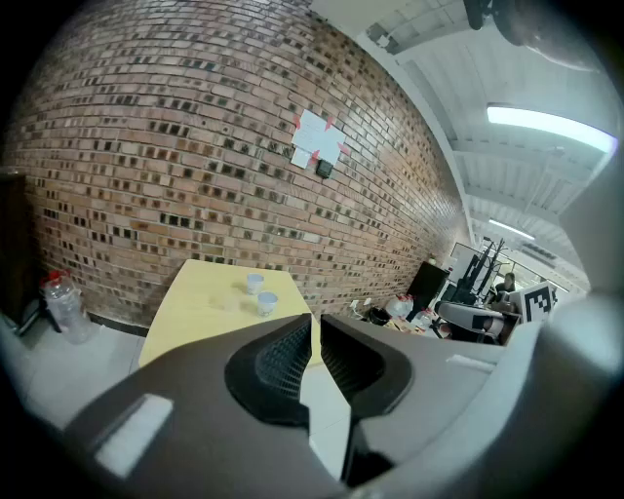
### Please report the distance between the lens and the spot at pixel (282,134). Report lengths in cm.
Around 64 centimetres.

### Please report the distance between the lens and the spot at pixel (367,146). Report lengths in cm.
Around 87 centimetres.

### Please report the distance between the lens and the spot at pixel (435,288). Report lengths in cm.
Around 181 centimetres.

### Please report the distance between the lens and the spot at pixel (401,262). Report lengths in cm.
Around 166 centimetres.

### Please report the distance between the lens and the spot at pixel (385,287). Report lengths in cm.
Around 172 centimetres.

